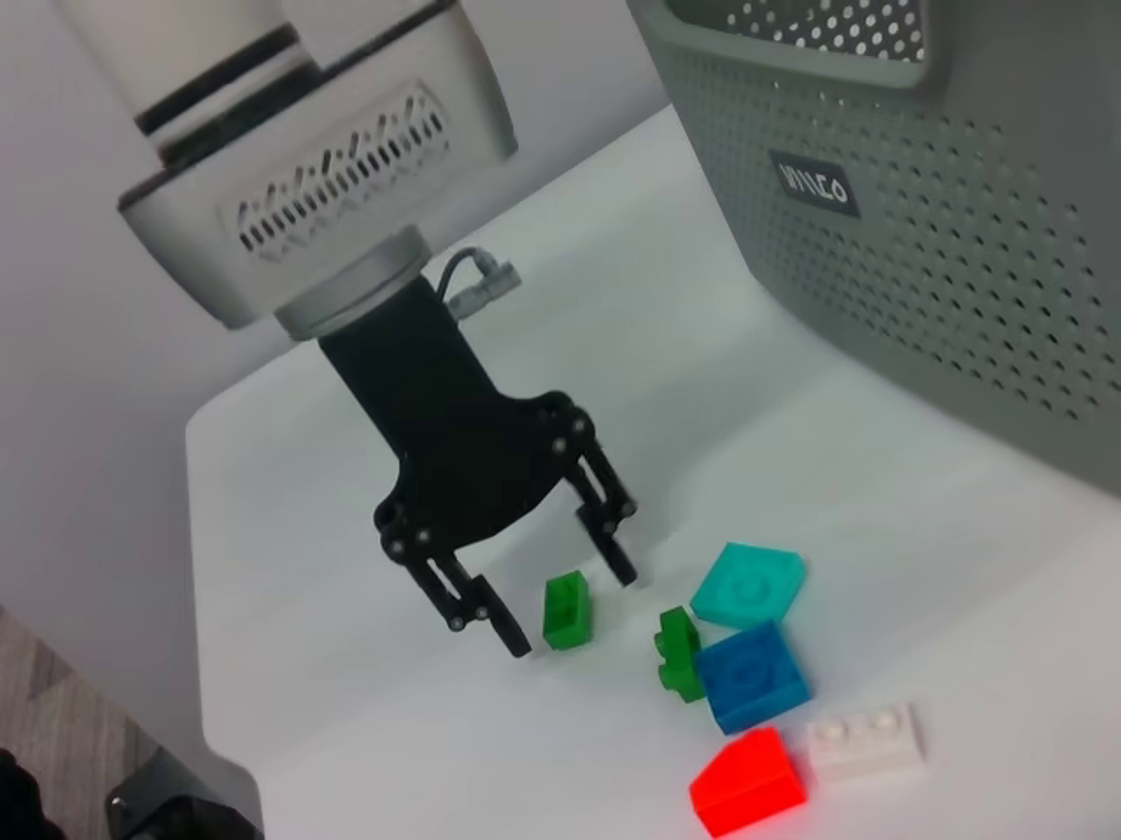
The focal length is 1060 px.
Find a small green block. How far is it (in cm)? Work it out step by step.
Location: (566, 608)
Edge pixels: (545, 610), (591, 610)
Size in the image = 591 - 545 = 46 px
Real size ≈ 1.9 cm
Depth = focal length × real size / size in the image = 1060 × 1.9 / 46 = 43.8 cm
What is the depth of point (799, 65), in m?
0.335
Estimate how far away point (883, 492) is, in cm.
40.7
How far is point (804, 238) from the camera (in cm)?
43.7
